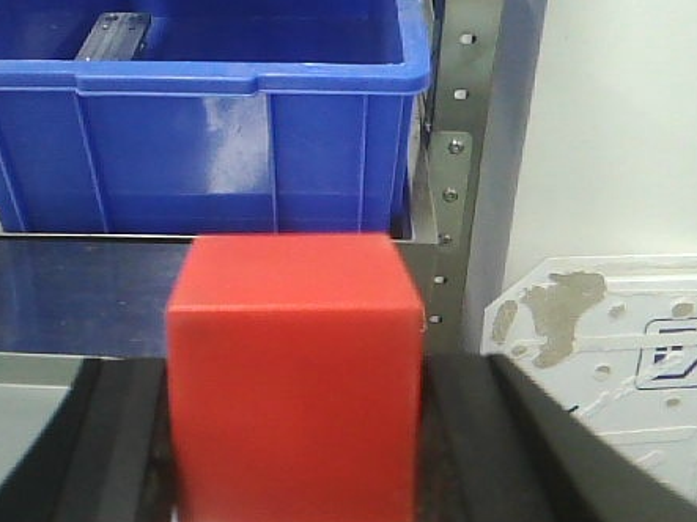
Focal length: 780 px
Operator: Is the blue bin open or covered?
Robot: Open at the top
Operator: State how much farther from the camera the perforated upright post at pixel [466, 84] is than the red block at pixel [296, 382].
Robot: The perforated upright post at pixel [466, 84] is farther by 0.566m.
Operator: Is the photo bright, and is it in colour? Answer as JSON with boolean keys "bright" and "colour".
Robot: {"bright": true, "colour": true}
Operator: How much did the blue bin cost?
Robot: I can't tell the bin's price from the photo.
